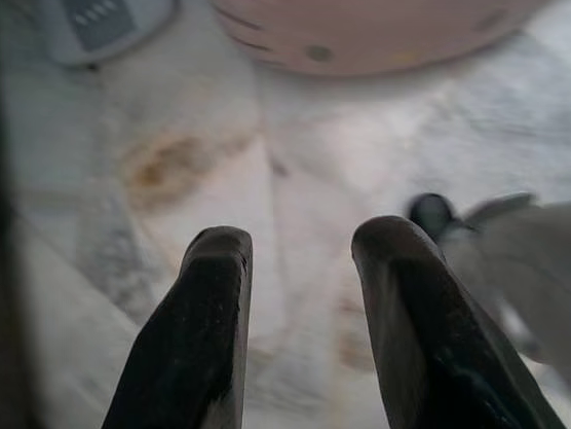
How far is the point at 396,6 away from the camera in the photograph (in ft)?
1.287

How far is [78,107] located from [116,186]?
0.612 feet

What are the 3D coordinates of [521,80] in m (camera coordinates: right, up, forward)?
(0.316, 0.179, 0.565)

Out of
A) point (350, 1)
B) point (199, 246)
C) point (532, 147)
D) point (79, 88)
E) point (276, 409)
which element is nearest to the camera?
point (199, 246)

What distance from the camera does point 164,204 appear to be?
67.1 cm

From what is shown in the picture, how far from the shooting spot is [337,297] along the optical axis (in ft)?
2.038

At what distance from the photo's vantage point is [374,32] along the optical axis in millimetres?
429

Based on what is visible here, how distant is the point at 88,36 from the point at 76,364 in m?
0.577

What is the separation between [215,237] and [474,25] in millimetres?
449

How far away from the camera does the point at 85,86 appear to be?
2.476 feet

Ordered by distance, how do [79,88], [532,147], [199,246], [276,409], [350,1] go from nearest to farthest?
1. [199,246]
2. [350,1]
3. [532,147]
4. [276,409]
5. [79,88]

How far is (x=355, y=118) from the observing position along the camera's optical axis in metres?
0.606

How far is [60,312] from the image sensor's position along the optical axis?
29.49 inches

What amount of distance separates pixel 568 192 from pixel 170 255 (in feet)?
1.898

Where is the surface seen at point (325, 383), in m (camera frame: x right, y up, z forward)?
(0.060, -0.255, 0.631)

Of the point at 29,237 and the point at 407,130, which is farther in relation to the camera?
the point at 29,237

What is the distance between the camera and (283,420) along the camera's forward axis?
2.129ft

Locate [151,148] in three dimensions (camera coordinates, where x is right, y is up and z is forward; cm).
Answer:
(-22.0, 10.8, 68.1)

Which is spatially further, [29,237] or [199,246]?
[29,237]

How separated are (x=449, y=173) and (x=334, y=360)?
31.9cm

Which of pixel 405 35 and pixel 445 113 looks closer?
pixel 405 35

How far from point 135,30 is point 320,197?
1.285 feet

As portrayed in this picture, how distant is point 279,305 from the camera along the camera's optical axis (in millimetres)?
637
